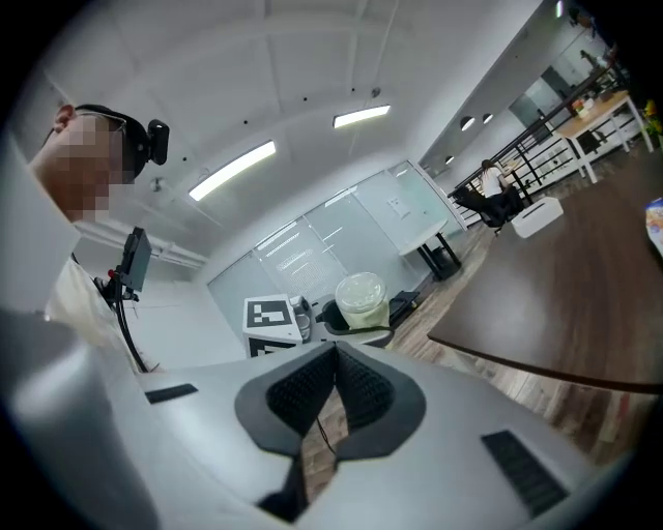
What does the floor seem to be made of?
The floor seems to be made of wood or wood-look planks.

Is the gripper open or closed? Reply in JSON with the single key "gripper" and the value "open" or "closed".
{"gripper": "closed"}

How much distance separates the camera from the spot at pixel (450,273) in feet? Say it as you would aloud.
Eight feet

The spot at pixel (373,140) and the spot at (361,299): which is further from the camera?
The spot at pixel (373,140)

What's the length of the vector from the spot at pixel (378,232) to the spot at (361,299) in feet? Say it as you would aloud.
Ten feet

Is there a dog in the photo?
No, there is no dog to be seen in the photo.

